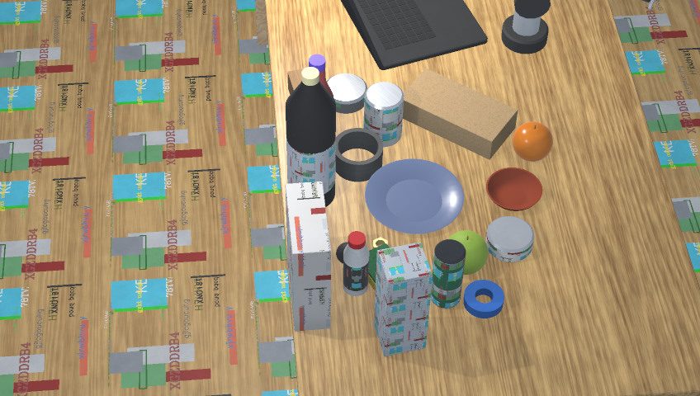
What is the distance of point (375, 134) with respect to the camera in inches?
105.87

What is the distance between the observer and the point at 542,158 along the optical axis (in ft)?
8.830

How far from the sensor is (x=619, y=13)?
3.927 meters

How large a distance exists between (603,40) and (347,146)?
61.4 centimetres

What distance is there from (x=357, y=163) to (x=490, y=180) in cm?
25.0

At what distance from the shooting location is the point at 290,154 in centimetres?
253.8

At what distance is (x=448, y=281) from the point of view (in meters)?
2.424

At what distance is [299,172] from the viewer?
2554 millimetres

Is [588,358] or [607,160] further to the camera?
[607,160]

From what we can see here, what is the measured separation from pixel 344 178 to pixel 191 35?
4.272 ft

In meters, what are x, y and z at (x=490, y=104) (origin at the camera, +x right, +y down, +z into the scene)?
(0.270, -0.180, 2.740)

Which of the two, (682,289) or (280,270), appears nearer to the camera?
(682,289)

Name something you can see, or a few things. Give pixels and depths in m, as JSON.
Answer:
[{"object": "can", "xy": [509, 238], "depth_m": 2.546}]

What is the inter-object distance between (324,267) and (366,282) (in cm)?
18.0

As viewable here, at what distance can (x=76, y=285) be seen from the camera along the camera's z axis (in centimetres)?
329.5

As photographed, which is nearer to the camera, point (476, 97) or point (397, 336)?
point (397, 336)

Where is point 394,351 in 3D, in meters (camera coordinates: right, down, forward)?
(0.075, 0.260, 2.415)

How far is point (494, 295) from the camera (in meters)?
2.483
